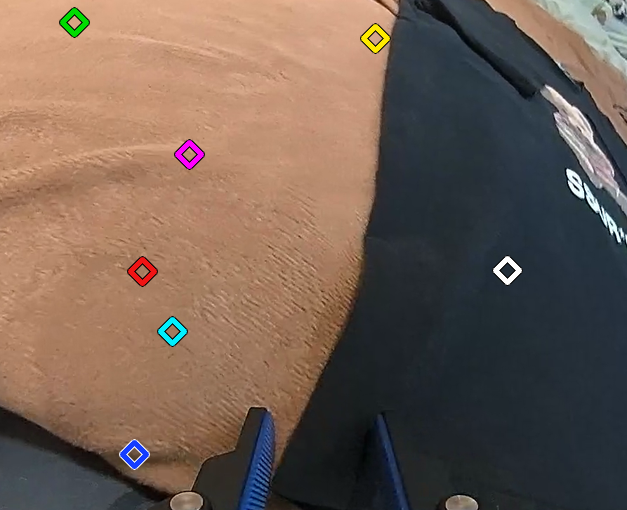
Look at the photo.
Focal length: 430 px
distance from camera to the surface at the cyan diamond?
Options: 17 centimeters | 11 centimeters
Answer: 11 centimeters
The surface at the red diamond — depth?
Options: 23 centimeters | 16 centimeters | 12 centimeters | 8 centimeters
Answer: 12 centimeters
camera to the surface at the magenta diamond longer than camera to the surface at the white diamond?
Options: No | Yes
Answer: No
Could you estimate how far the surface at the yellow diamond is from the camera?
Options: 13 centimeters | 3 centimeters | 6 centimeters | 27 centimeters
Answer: 27 centimeters
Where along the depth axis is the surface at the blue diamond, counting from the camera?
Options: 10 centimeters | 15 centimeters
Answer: 10 centimeters
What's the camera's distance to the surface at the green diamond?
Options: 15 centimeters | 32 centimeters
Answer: 15 centimeters
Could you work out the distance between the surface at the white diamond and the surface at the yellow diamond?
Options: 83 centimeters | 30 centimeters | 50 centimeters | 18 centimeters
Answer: 18 centimeters
